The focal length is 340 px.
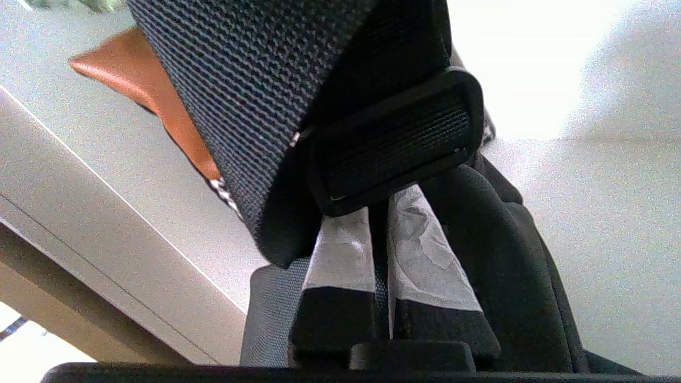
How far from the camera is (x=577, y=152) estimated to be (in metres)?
0.426

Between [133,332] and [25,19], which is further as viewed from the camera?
[133,332]

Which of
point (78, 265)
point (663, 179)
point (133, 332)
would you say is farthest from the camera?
point (133, 332)

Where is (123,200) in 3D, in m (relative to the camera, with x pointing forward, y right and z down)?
(0.467, -0.297, 0.010)

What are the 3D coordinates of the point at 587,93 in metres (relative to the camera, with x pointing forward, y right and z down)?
(0.397, 0.289, -0.117)

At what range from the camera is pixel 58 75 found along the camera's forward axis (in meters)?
0.388

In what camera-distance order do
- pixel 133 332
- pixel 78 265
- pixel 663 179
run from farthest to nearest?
pixel 133 332
pixel 78 265
pixel 663 179

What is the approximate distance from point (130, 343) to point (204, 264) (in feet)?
0.782

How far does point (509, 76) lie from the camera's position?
45.6 cm

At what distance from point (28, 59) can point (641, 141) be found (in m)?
0.689

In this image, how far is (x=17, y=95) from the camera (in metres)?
0.382

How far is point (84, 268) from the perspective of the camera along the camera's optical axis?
45.8cm

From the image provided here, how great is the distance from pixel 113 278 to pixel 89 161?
0.165m

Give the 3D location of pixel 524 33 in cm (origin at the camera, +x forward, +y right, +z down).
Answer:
(40.6, 22.0, -19.1)

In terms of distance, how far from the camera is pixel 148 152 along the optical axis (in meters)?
0.459

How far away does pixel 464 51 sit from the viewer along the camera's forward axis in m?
0.483

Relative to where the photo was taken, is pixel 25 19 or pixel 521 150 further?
pixel 521 150

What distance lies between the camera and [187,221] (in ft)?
1.645

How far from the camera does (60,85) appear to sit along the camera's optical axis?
39.3cm

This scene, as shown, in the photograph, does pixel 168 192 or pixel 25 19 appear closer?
pixel 25 19

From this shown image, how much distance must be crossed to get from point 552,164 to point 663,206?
130 mm

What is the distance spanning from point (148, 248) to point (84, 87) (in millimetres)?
224

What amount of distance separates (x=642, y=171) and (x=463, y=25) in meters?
0.274
